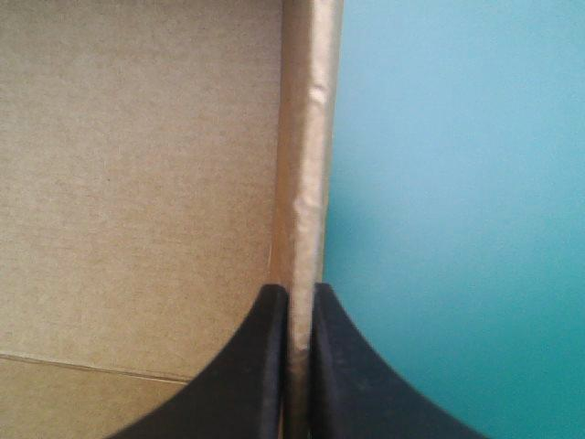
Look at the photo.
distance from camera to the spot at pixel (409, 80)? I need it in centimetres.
The camera is separated from the spot at pixel (409, 80) by 23.3 centimetres.
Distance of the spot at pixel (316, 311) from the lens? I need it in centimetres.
Measured from the camera, the spot at pixel (316, 311) is 10.2 centimetres away.
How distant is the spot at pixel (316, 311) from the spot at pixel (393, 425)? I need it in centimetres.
The segment joining the spot at pixel (393, 425) and the spot at pixel (316, 311) has a length of 4.1 centimetres.
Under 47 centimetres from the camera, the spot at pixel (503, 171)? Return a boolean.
True
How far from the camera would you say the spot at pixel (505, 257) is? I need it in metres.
The spot at pixel (505, 257) is at a depth of 0.239 metres.
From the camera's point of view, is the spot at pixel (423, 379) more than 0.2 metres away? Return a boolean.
True
